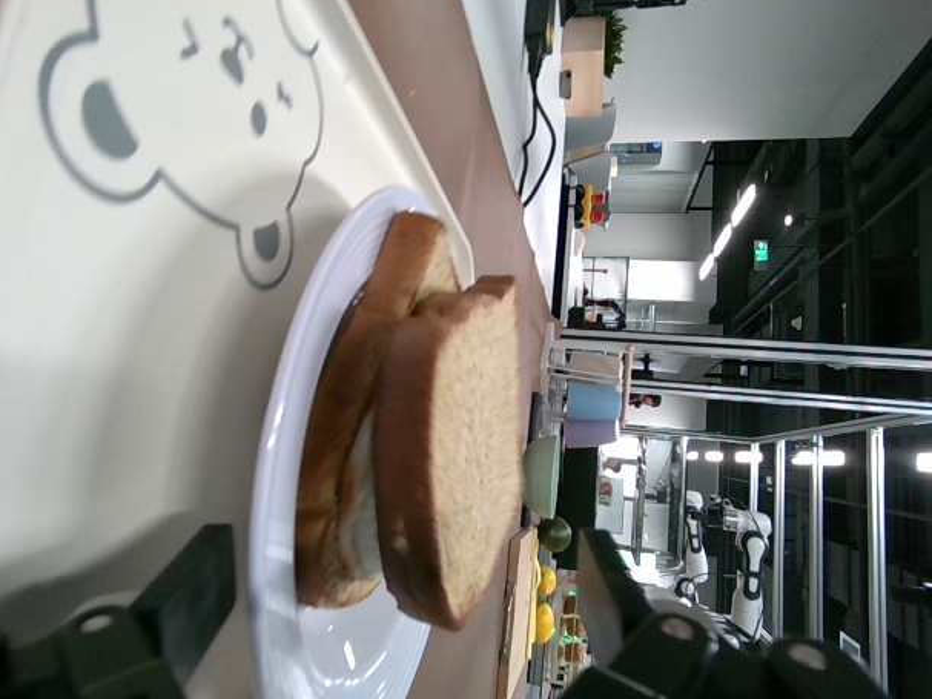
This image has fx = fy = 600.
Question: How far does the camera sit from the slice at x=446, y=429 (cm)? Return JSON.
Answer: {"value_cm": 18}

Question: how far to the plate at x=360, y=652 from gripper tips in each direction
Use cm. Return JSON. Use signs: + is right and up and forward.
Answer: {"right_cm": -2, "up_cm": -7, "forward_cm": 7}

Question: How much left-right adjustment before the fingers are lined up with the slice at x=446, y=429 (cm)? Return JSON. Count right as positive.
Answer: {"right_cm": 1}

Question: The slice at x=446, y=429: how far above or below the gripper axis, as the wrist camera sees it (cm)? Return JSON. Count up as positive.
Answer: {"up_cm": 3}

